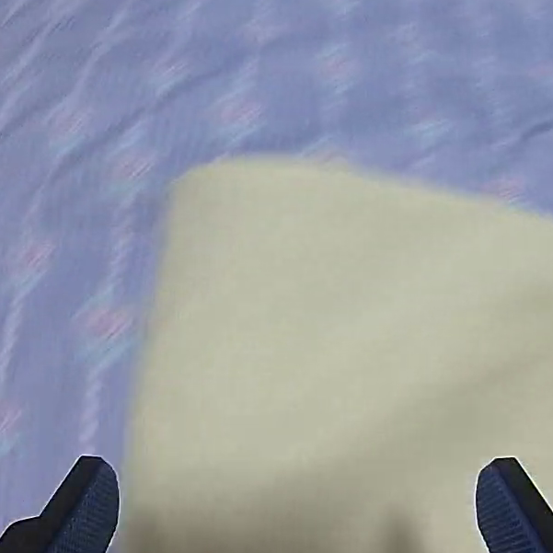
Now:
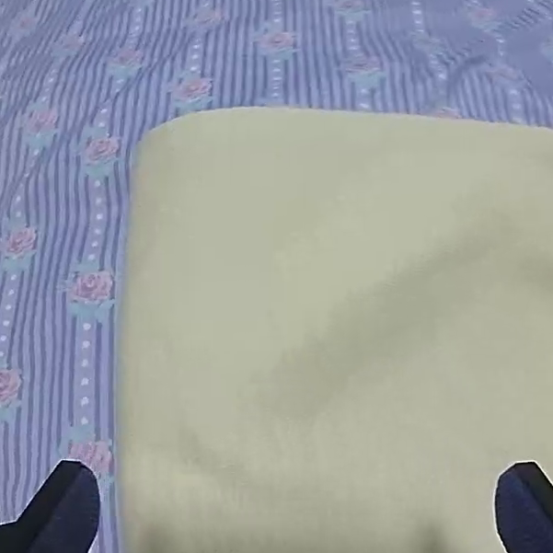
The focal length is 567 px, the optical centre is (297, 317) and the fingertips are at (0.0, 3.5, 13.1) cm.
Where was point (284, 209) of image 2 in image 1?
[332, 283]
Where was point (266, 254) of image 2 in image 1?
[307, 333]
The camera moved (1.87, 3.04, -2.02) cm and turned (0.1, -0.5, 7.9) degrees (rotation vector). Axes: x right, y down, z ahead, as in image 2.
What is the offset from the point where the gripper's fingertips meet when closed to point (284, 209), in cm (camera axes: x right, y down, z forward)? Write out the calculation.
In image 1: (332, 283)
Lens distortion: small
Corrected for the turn = (332, 283) rotated by (-0.1, 0.5, -7.9) degrees = (332, 279)
Disparity in y = 279 − 209 = 70 px
Pixels from centre = 279 − 317 = -38 px
Depth = (focal length × move down − pixels from centre × move ahead) ÷ disparity = (567 × 3.04 − (-38) × (-2.02)) ÷ 70 = (1723.68 − 76.76) ÷ 70 = 1646.92 ÷ 70 = 23.5 cm
Right of the camera = (x − centre x) × depth ÷ focal length = (284 − 297) × 23.5 ÷ 567 = -0.5 cm
Down from the camera = (y − centre y) × depth ÷ focal length = (209 − 317) × 23.5 ÷ 567 = -4.5 cm
Offset = (right, down, depth) − fingertips = (-0.5, -4.5, 23.5) − (0.0, 3.5, 13.1) = (-0.5, -8.0, 10.4) cm
Between the fingers? no
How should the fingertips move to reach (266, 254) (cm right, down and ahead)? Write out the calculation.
In image 1: (307, 333)
Lens distortion: small
Corrected for the turn = (307, 333) rotated by (-0.1, 0.5, -7.9) degrees = (314, 332)
Disparity in y = 332 − 254 = 78 px
Pixels from centre = 332 − 317 = 15 px
Depth = (focal length × move down − pixels from centre × move ahead) ÷ disparity = (567 × 3.04 − 15 × (-2.02)) ÷ 78 = (1723.68 − (-30.3)) ÷ 78 = 1753.98 ÷ 78 = 22.5 cm
Right of the camera = (x − centre x) × depth ÷ focal length = (266 − 297) × 22.5 ÷ 567 = -1.2 cm
Down from the camera = (y − centre y) × depth ÷ focal length = (254 − 317) × 22.5 ÷ 567 = -2.5 cm
Offset = (right, down, depth) − fingertips = (-1.2, -2.5, 22.5) − (0.0, 3.5, 13.1) = (-1.2, -6.0, 9.4) cm
Between the fingers? no
